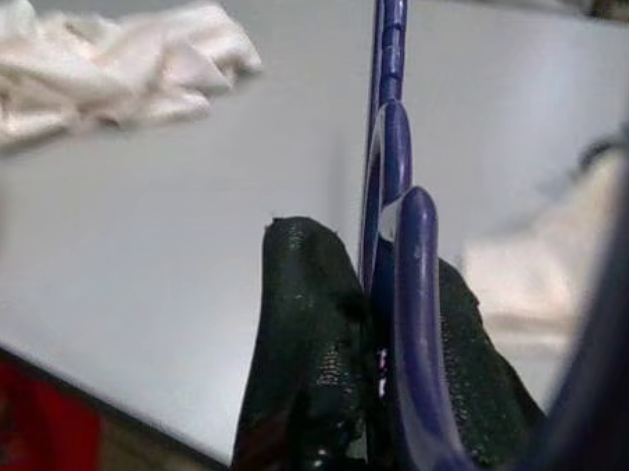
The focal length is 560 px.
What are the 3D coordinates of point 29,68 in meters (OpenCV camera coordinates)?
(-0.199, -0.116, 0.396)

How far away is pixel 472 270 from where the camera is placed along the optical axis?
273mm

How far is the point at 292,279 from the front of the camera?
76 millimetres

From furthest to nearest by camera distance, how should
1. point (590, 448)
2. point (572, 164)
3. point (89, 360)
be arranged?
point (572, 164) > point (89, 360) > point (590, 448)

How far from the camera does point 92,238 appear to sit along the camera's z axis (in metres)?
0.306

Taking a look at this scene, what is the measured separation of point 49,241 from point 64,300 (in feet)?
0.168

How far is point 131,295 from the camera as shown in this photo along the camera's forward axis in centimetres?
27.0

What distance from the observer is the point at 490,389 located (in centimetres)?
6.5

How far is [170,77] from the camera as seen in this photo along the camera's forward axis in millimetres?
431

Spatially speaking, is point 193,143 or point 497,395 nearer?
point 497,395

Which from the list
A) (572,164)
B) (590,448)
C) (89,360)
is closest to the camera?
(590,448)

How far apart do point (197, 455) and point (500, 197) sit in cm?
22.6

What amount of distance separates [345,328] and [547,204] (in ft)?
0.976

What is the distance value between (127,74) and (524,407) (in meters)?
0.407

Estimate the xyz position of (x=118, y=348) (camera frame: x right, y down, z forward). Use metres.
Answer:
(-0.084, 0.048, 0.244)

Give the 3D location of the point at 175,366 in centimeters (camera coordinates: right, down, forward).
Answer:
(-5.8, 5.4, 23.6)

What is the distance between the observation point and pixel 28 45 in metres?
0.408

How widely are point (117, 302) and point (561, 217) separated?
226 millimetres

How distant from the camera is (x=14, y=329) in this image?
9.92 inches

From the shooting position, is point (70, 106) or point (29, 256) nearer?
point (29, 256)

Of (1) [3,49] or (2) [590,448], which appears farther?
(1) [3,49]

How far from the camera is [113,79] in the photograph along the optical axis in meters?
0.408

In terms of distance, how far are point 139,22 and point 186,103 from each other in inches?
4.13
